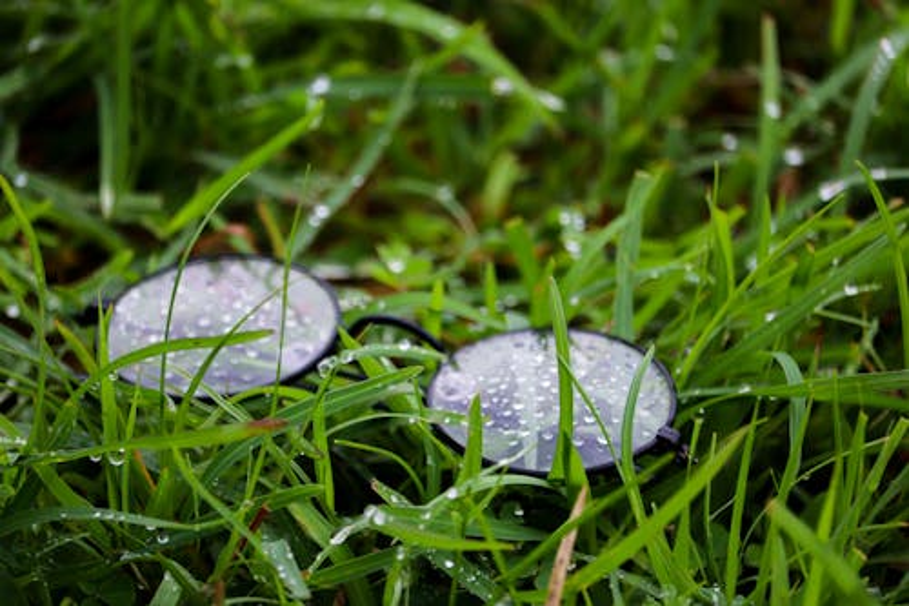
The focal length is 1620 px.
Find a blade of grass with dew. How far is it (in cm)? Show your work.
Position in the image: (169, 441)
Opposite edges: (26, 459), (286, 424)
Apparent size = √((286 − 26)² + (459 − 424)²) = 262 px
Actual size ≈ 4.7 cm
Depth = focal length × actual size / apparent size = 1620 × 4.7 / 262 = 29.1 cm
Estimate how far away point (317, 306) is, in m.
0.359
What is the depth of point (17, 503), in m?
0.307
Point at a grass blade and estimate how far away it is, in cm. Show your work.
Position in the image: (655, 519)
Opposite edges: (571, 590), (744, 434)
Apparent size = √((744 − 571)² + (590 − 434)²) = 233 px
Actual size ≈ 4.1 cm
Depth = focal length × actual size / apparent size = 1620 × 4.1 / 233 = 28.5 cm
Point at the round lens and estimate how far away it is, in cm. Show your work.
Position in the image: (535, 397)
Opposite edges: (429, 392), (675, 401)
Apparent size = √((675 − 429)² + (401 − 392)²) = 246 px
Actual size ≈ 5.0 cm
Depth = focal length × actual size / apparent size = 1620 × 5.0 / 246 = 32.9 cm
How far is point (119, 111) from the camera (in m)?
0.423
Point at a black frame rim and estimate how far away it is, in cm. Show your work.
Position in the image: (242, 257)
Opposite edges: (108, 304), (340, 317)
Apparent size = √((340 − 108)² + (317 − 304)²) = 232 px
Actual size ≈ 5.4 cm
Depth = focal length × actual size / apparent size = 1620 × 5.4 / 232 = 37.7 cm
